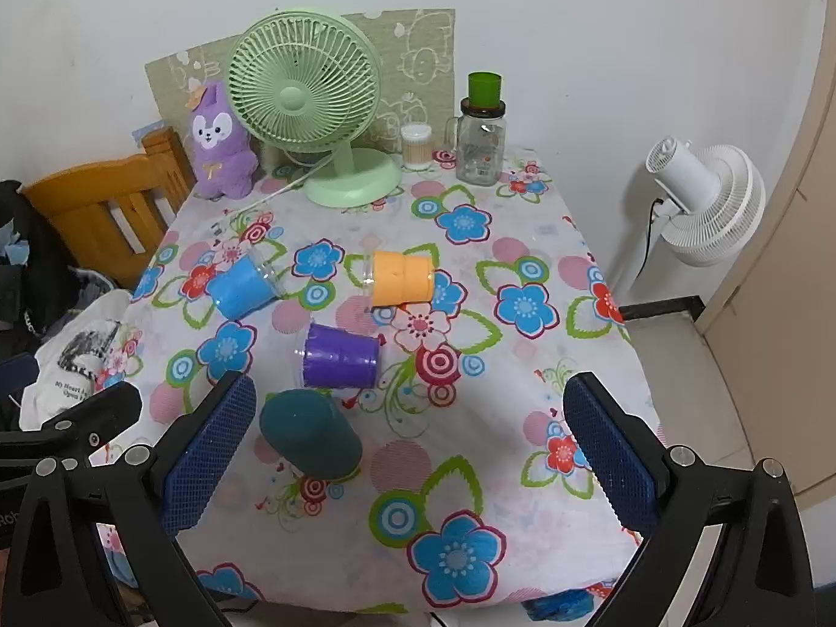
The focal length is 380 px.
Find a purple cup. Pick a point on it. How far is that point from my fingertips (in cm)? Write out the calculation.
Where the fingertips would meet: at (411, 371), depth ≈ 12.9 cm
Purple cup: at (342, 356), depth ≈ 34.6 cm
Forward = object depth - fingertip depth = 34.6 - 12.9 = 21.7 cm
Right of the fingertips ≈ -6.4 cm
Down from the fingertips ≈ 4.7 cm
Total distance = √(forward² + right² + down²) = √(21.7² + (-6.4)² + 4.7²) = 23.1 cm
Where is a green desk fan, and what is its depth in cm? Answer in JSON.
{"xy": [315, 108], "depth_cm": 43.9}
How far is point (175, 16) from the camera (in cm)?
46.9
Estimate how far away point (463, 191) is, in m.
0.618
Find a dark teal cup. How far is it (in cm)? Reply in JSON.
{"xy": [312, 434], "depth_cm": 24.3}
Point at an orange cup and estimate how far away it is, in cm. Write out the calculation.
Pixel: (403, 279)
Edges: (372, 279), (434, 280)
Apparent size = √((434 - 372)² + (280 - 279)²) = 62 px
Actual size ≈ 7.0 cm
Depth = focal length · actual size / apparent size = 380 · 7.0 / 62 = 42.9 cm
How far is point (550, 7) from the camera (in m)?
0.516
